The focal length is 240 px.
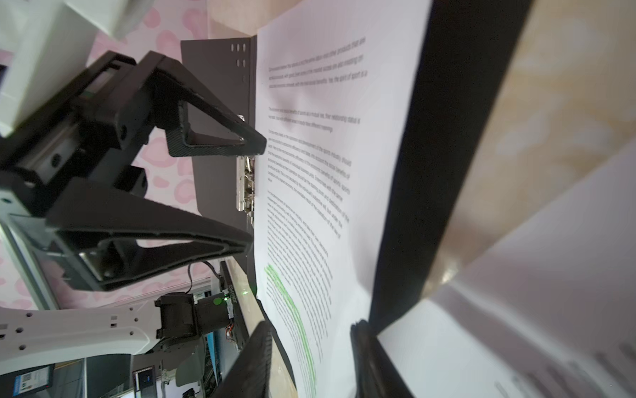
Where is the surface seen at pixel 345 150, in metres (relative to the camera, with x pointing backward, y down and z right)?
(-0.135, -0.026, 0.016)

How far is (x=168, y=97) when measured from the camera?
155mm

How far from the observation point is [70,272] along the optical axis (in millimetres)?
102

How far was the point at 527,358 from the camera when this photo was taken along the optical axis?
78mm

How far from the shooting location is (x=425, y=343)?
4.34 inches

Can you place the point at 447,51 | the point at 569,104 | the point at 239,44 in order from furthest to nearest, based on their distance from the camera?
the point at 239,44, the point at 447,51, the point at 569,104

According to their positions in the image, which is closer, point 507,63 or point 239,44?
point 507,63

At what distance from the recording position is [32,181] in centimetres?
8.9

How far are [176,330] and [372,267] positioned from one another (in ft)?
1.36

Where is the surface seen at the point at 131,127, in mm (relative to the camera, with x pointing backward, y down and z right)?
(-130, -38, -104)

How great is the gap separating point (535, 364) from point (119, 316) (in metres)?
0.47

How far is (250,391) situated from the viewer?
0.06m

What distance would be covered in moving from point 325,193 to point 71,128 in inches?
5.16

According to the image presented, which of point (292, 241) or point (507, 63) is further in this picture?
point (292, 241)

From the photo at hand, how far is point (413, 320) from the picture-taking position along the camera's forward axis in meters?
0.11

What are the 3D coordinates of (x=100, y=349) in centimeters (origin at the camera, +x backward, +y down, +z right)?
(-32.2, 19.6, -30.2)

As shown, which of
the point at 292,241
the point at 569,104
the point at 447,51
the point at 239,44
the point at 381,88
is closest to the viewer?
the point at 569,104

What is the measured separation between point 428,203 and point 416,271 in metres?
0.03

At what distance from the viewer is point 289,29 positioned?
0.587 feet

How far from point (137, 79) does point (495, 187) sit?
0.582 feet

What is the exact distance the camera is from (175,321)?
0.40 m

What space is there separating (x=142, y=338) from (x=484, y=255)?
458mm
